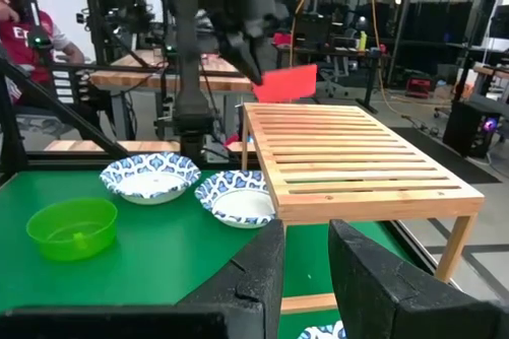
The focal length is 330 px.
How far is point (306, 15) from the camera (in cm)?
170.0
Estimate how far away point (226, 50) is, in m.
0.47
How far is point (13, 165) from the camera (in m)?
0.59
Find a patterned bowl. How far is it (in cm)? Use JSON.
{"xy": [151, 178], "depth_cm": 59.7}
